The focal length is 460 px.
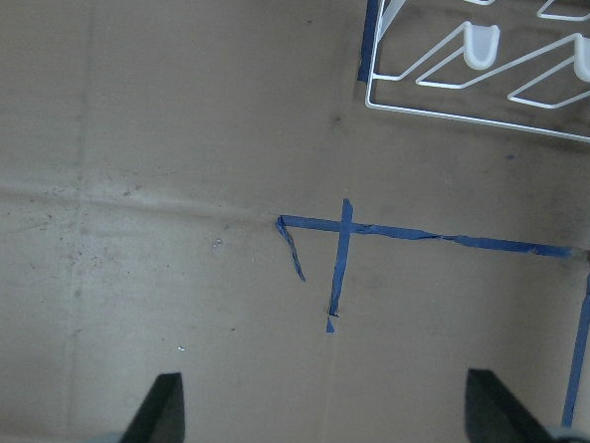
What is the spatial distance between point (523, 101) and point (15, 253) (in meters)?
0.49

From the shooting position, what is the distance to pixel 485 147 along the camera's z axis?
428 mm

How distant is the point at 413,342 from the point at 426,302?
41 millimetres

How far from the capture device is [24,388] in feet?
1.46

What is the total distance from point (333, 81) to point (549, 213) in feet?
0.77

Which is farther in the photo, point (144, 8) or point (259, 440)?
point (259, 440)

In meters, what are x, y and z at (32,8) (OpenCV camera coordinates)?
(-0.239, -0.194, 0.412)

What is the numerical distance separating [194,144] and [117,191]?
8.4cm

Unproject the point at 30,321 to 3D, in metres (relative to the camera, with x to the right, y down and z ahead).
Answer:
(-0.252, 0.095, 0.438)

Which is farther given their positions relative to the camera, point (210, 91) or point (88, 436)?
point (88, 436)

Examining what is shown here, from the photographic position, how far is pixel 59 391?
1.457 ft

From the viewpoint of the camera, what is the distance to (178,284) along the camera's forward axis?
436 mm

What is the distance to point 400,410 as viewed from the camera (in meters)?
0.45

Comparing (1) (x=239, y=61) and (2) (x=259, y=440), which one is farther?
(2) (x=259, y=440)

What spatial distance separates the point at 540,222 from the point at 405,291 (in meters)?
0.14

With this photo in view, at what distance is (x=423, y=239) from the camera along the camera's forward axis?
43.5 centimetres

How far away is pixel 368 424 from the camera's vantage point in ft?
1.48

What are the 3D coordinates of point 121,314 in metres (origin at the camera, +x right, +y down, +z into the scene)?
(-0.164, 0.088, 0.438)

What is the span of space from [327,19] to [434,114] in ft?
0.42

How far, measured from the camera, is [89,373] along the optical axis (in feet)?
1.45

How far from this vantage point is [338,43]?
1.372ft
